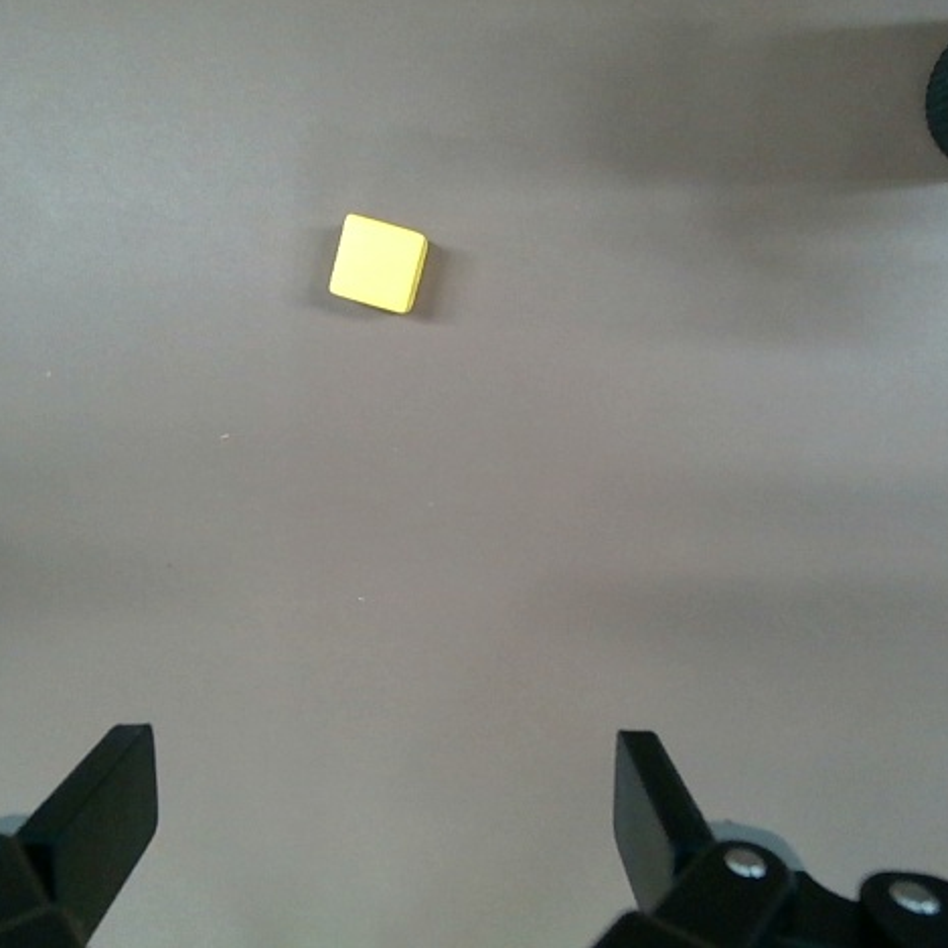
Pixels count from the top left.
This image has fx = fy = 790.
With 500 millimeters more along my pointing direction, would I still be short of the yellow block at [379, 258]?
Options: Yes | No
No
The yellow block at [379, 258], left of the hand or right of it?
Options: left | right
left
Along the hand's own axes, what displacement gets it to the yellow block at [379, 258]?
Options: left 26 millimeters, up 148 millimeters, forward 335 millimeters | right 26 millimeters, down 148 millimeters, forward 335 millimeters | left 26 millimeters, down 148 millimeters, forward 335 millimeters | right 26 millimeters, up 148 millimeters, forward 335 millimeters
left 26 millimeters, up 148 millimeters, forward 335 millimeters
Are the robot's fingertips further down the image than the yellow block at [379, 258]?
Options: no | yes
yes
